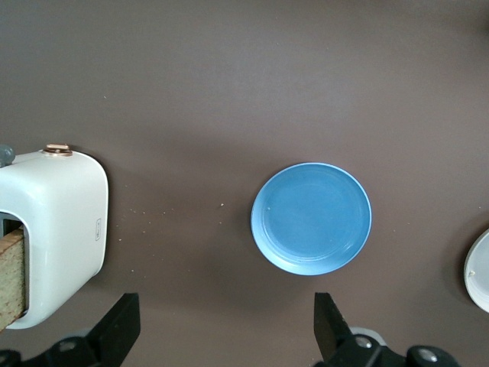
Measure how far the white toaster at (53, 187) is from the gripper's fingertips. Measured from the fingertips, the white toaster is 32.0 cm away.
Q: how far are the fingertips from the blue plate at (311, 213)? From the end effector fingertips to the blue plate it is 36.4 cm.
